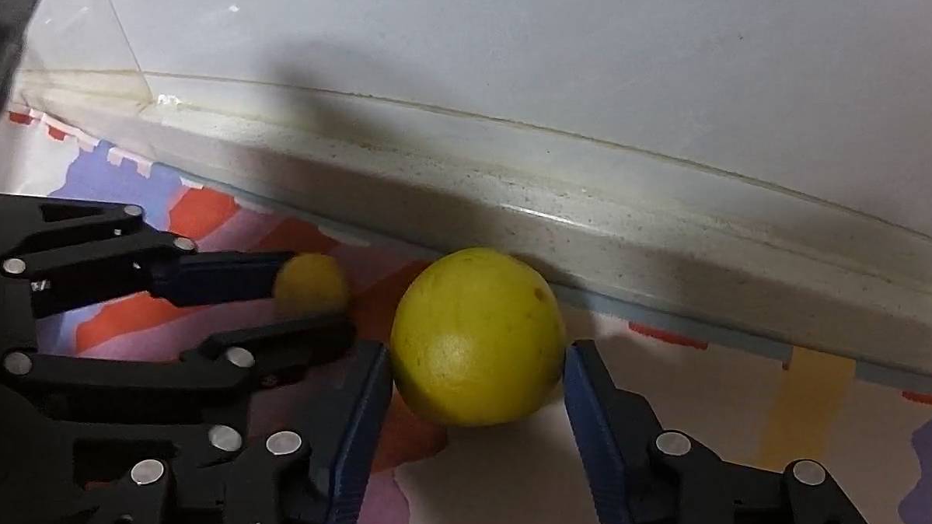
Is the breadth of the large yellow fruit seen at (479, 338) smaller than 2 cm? nope
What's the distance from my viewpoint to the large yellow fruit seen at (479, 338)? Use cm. Looks like 11 cm.
